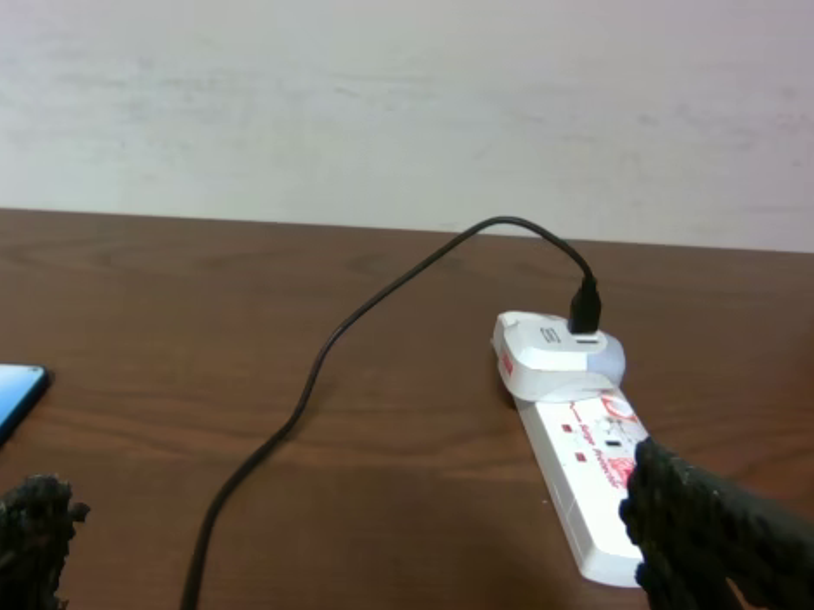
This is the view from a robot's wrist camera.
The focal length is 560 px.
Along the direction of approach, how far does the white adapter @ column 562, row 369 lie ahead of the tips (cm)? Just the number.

20.6

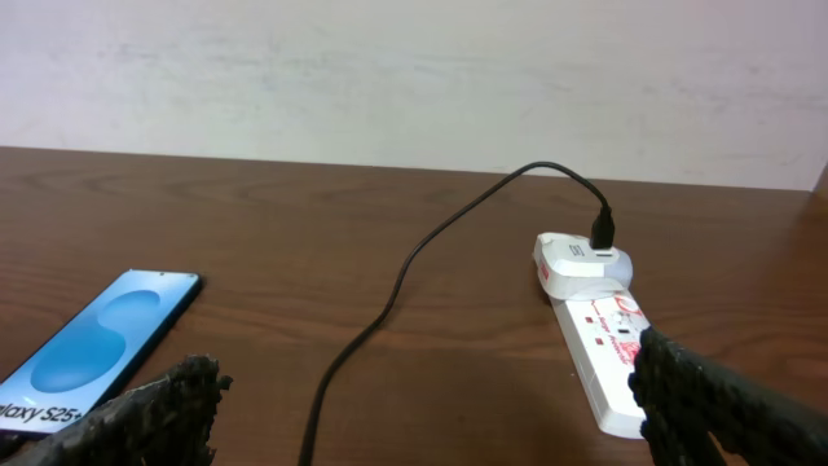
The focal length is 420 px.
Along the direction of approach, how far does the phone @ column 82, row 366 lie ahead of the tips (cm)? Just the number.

14.3

